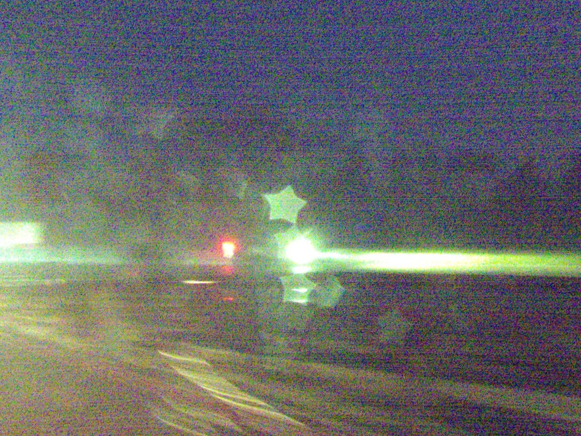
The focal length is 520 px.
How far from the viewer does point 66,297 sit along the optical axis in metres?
13.1

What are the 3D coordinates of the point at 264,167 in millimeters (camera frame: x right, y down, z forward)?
(-3454, -6569, 70519)

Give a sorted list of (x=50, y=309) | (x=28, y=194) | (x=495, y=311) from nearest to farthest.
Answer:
(x=495, y=311) < (x=50, y=309) < (x=28, y=194)

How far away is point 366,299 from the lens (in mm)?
12226

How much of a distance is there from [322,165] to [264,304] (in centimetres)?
6569

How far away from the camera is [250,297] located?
13.1 m

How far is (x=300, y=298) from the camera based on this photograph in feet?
41.2

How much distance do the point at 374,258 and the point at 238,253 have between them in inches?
303

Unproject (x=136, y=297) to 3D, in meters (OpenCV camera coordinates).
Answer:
(-3.81, 1.93, 13.05)

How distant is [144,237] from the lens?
79351mm

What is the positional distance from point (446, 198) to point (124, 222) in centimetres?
4857

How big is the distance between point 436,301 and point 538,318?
318 cm

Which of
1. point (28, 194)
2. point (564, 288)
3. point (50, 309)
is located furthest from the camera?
point (28, 194)

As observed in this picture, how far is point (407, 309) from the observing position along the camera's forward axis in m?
10.3

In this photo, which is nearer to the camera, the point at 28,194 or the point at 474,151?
the point at 28,194

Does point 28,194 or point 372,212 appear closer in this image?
point 28,194

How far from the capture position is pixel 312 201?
73.8m

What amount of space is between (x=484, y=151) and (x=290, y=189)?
3013 cm

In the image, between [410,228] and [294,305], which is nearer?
[294,305]

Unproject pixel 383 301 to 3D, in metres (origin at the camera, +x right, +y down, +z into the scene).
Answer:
(2.17, 1.88, 11.88)

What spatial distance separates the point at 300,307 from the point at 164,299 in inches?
142

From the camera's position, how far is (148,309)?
427 inches

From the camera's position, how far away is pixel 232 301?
1208 cm
